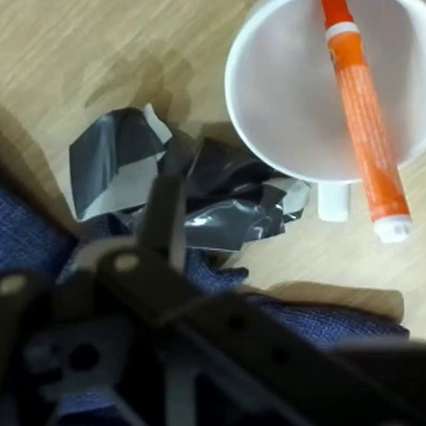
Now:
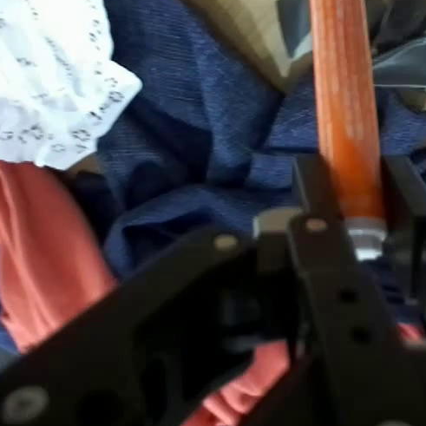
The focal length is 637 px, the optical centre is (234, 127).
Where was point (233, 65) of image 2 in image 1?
[14, 210]
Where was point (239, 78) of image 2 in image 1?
[19, 224]
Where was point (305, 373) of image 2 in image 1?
on the gripper
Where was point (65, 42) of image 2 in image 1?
out of view
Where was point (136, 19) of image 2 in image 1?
out of view
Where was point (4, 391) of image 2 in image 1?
on the gripper
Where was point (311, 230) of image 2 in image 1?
on the gripper
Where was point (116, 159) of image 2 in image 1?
out of view
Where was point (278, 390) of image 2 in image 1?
on the gripper
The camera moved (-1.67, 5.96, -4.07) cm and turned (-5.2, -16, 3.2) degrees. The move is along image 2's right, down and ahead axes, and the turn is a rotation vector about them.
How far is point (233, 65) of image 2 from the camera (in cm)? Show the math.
Same point in image 1: (14, 210)
Lens distortion: small
With the camera's turn undone = (14, 210) rotated by (5.2, 16, -3.2) degrees = (204, 155)
Shift in y = 155 - 65 = 90 px
Pixels from centre = 155 - 127 = 28 px
Depth = (focal length × move down - pixels from centre × move ahead) / shift = (637 × 5.96 - 28 × (-4.07)) / 90 = (3796.52 - (-113.96)) / 90 = 3910.48 / 90 = 43.4 cm
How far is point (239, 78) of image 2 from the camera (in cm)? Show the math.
Same point in image 1: (19, 224)
Lens distortion: small
With the camera's turn undone = (19, 224) rotated by (5.2, 16, -3.2) degrees = (209, 168)
Shift in y = 168 - 78 = 90 px
Pixels from centre = 168 - 127 = 41 px
Depth = (focal length × move down - pixels from centre × move ahead) / shift = (637 × 5.96 - 41 × (-4.07)) / 90 = (3796.52 - (-166.87)) / 90 = 3963.39 / 90 = 44.0 cm
